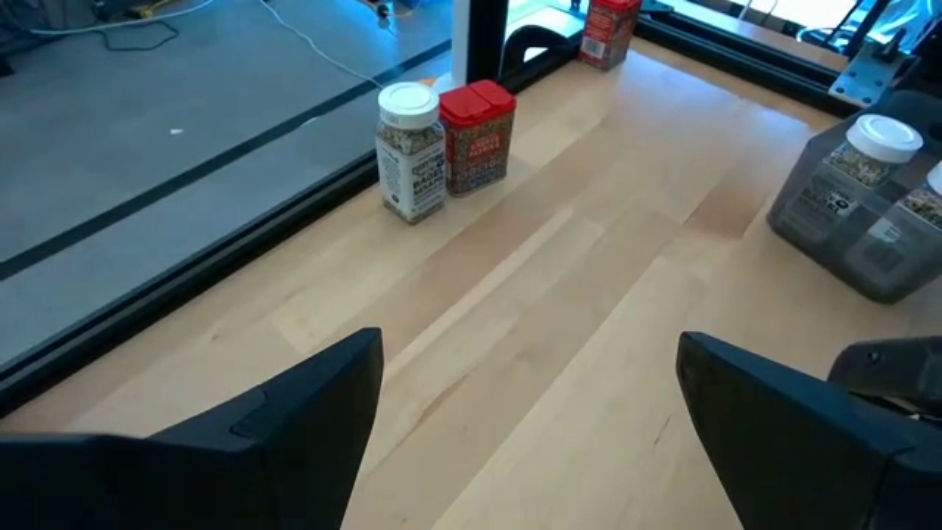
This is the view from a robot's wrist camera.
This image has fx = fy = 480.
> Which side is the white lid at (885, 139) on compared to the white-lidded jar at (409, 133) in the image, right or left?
right
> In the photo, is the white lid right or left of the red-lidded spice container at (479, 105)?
right
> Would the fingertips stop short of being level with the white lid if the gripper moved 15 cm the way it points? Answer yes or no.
yes
